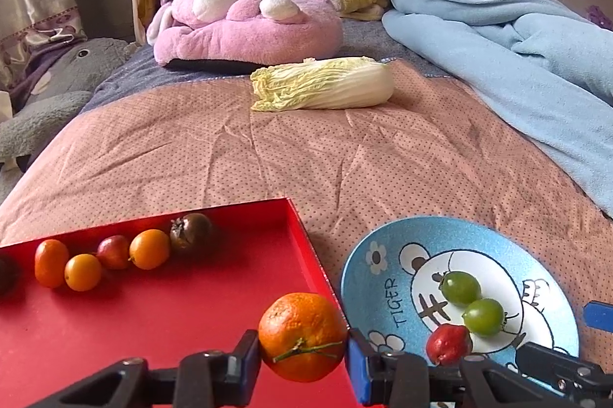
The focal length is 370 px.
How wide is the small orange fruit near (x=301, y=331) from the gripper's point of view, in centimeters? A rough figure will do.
Approx. 3 centimeters
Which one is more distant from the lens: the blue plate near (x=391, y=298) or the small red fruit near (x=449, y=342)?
The blue plate
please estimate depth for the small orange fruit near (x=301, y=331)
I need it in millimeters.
Approx. 135 millimeters
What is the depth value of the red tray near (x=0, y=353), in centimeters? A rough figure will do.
Approx. 22 centimeters
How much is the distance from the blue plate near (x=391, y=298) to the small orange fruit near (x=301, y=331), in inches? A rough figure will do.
Approx. 7 inches
